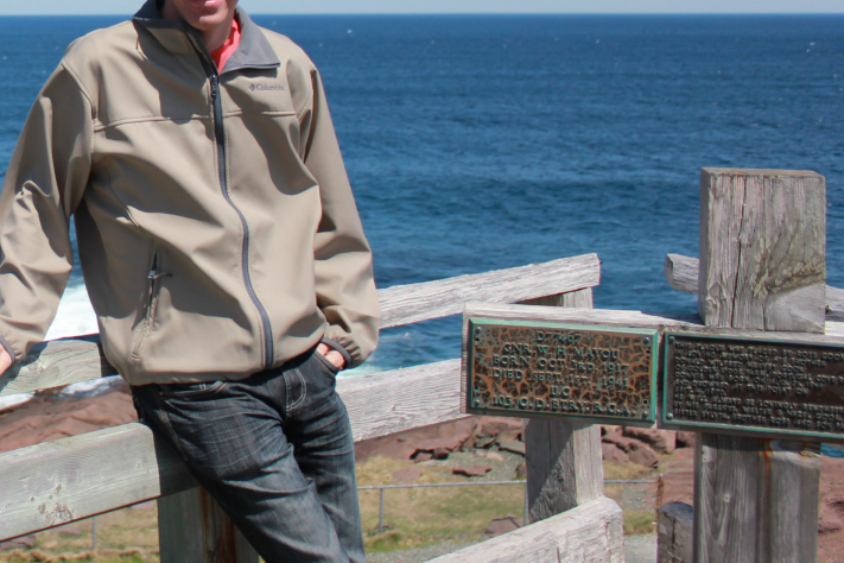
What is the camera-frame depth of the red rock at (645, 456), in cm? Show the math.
Opposite edges: (628, 455), (657, 455)
Actual size parallel to the image plane ≈ 35.4 cm
Apparent size = 657 - 628 = 29 px
Focal length ≈ 930 px
Depth = focal length × actual size / apparent size = 930 × 35.4 / 29 = 1135.2 cm
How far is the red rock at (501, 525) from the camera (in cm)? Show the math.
Opposite edges: (484, 533), (520, 521)
Actual size parallel to the image plane ≈ 33.1 cm
Apparent size = √((520 - 484)² + (533 - 521)²) = 38 px
Depth = focal length × actual size / apparent size = 930 × 33.1 / 38 = 810.1 cm
